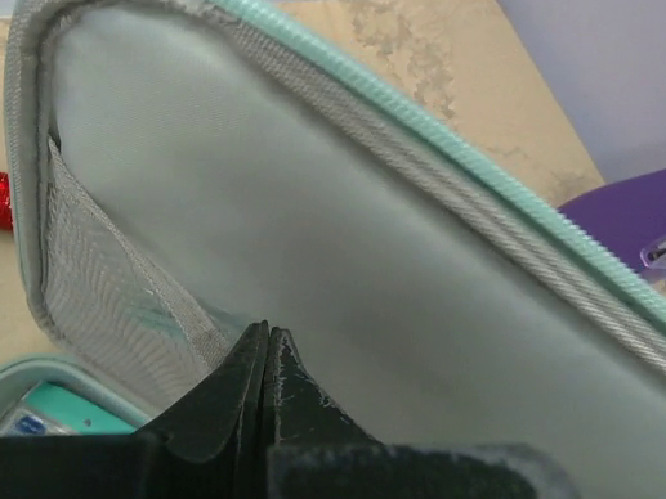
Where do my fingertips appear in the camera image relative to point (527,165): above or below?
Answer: below
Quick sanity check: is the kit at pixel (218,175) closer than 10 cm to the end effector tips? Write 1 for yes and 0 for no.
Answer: 1
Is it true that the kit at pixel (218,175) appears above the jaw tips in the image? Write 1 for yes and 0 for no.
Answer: 1
